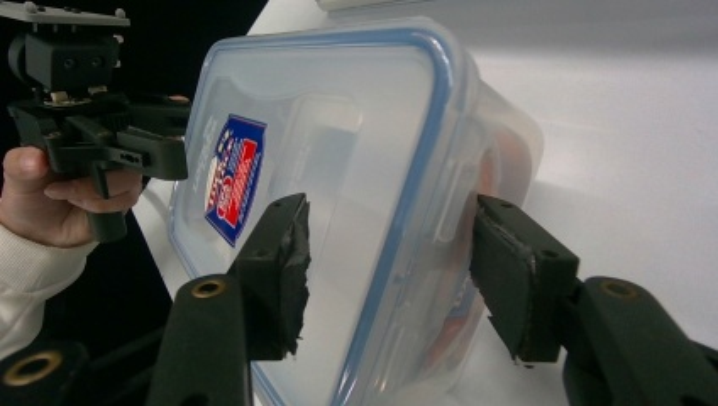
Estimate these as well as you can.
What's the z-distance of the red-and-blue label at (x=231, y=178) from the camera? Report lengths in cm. 19.1
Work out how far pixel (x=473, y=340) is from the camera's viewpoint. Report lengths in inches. 5.7
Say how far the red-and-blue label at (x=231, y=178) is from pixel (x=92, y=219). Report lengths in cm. 16.0
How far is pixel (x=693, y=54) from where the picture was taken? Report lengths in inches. 5.5
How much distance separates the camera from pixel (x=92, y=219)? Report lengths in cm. 27.5
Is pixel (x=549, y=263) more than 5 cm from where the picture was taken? yes
